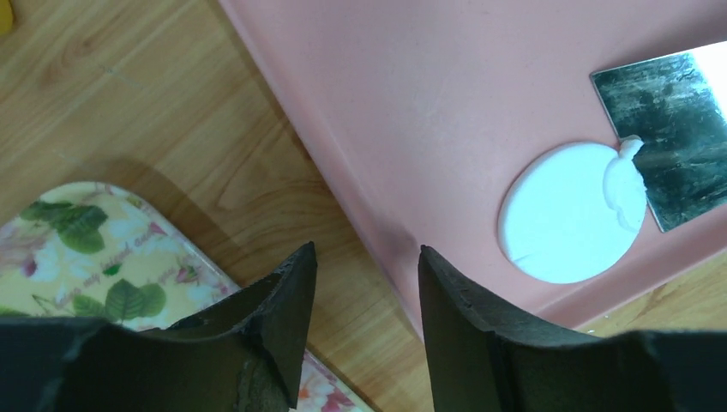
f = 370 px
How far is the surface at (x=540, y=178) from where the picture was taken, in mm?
152 mm.
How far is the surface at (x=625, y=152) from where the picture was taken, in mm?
154 mm.
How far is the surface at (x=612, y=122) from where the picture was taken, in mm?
151 mm.
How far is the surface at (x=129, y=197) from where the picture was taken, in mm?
121 mm.
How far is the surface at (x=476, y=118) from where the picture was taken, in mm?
144 mm.
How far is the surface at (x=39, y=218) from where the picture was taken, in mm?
122 mm.
